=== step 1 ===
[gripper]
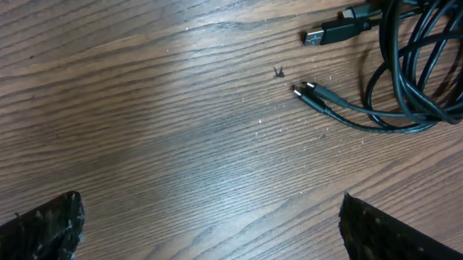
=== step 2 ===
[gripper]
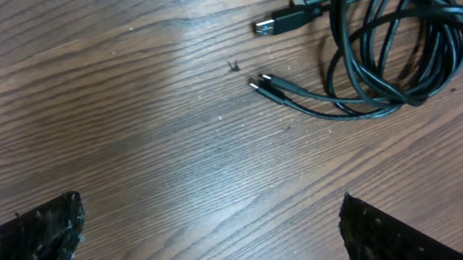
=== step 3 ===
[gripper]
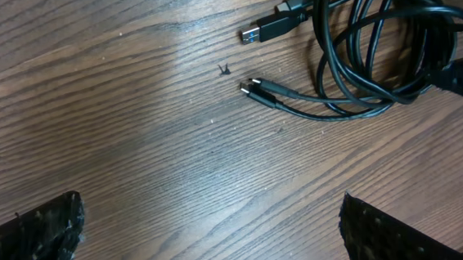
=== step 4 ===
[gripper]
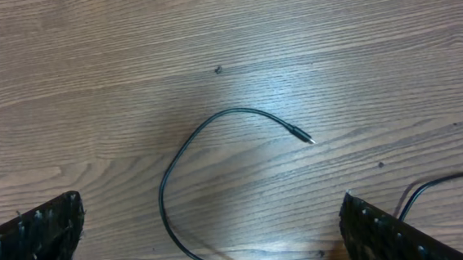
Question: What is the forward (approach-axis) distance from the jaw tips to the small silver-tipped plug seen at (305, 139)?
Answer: Measured along the approach axis, the fingertips are short of the small silver-tipped plug seen at (305, 139) by 194 millimeters.

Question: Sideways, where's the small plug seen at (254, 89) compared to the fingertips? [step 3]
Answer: The left/right displacement of the small plug seen at (254, 89) relative to the tool tip is 29 millimeters right.

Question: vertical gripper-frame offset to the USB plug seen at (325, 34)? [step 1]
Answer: Viewed through the wrist-mounted camera, the USB plug seen at (325, 34) is displaced vertically from the gripper's boresight by 41 millimeters up.

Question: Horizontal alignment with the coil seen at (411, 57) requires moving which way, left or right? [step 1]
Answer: Horizontally, the coil seen at (411, 57) is offset from the gripper to the right.

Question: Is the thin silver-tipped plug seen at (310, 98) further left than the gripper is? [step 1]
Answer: no

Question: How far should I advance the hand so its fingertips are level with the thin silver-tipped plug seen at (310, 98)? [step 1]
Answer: Only counting the approach direction, the thin silver-tipped plug seen at (310, 98) is forward of the fingertip plane by 112 millimeters.

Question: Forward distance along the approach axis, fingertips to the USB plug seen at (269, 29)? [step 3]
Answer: Measured along the approach axis, the fingertips are short of the USB plug seen at (269, 29) by 120 millimeters.

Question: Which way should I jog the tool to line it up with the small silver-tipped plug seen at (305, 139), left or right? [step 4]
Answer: To bring the tool in line with the small silver-tipped plug seen at (305, 139), nudge it right.

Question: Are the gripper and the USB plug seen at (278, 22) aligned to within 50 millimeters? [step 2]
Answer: no

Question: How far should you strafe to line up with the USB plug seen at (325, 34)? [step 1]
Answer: The side-to-side move that centers the gripper on the USB plug seen at (325, 34) is 77 millimeters right.

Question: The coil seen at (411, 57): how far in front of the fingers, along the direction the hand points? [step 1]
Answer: Along where the gripper points, the separation between its tips and the coil seen at (411, 57) is 117 millimeters.

